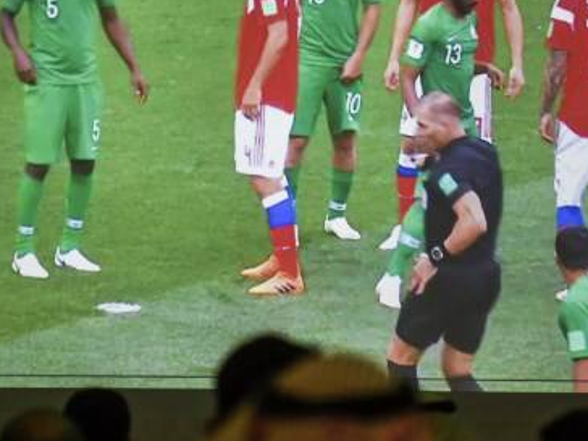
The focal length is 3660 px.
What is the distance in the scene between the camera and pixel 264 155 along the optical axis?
1501 centimetres

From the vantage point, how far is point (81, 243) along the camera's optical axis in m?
14.9

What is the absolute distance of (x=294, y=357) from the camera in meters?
4.76

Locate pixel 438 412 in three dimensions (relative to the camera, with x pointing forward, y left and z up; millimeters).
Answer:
(8747, -344, -458)

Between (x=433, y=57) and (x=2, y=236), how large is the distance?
192cm

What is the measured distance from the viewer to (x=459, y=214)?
14855 millimetres

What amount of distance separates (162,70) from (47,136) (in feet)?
1.79

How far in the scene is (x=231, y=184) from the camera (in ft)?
49.1

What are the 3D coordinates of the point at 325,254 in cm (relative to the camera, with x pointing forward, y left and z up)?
(1501, -13, -14)

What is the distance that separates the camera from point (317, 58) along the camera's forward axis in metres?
15.1

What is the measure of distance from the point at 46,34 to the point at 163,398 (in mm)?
1596

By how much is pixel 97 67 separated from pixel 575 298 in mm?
2183

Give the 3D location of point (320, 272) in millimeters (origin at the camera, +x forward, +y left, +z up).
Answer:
(14976, -109, -211)

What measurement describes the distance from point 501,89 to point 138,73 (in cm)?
150

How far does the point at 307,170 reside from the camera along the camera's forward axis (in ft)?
49.3

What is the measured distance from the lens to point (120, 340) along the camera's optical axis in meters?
14.8

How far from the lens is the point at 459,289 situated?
1482cm

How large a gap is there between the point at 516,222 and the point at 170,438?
165 cm
